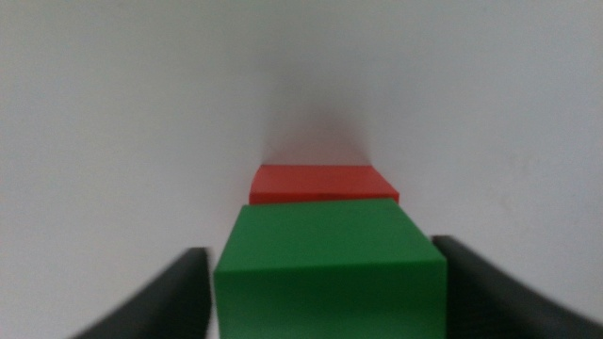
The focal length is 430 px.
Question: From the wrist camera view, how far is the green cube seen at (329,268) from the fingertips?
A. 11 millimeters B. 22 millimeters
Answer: B

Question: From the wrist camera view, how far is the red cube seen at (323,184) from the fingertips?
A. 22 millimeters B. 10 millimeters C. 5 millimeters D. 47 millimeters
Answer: D

